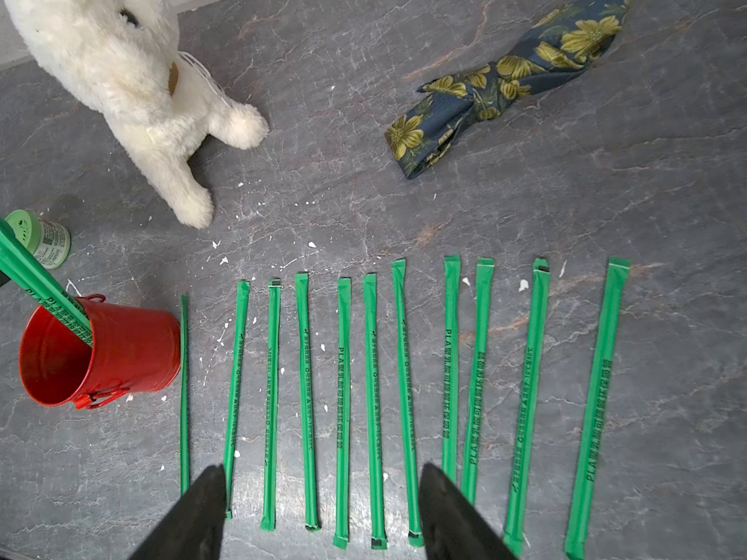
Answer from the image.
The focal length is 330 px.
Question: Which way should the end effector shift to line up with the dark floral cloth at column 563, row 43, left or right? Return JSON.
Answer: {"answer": "right"}

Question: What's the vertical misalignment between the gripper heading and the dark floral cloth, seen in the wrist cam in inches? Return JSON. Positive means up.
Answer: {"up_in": 5.5}

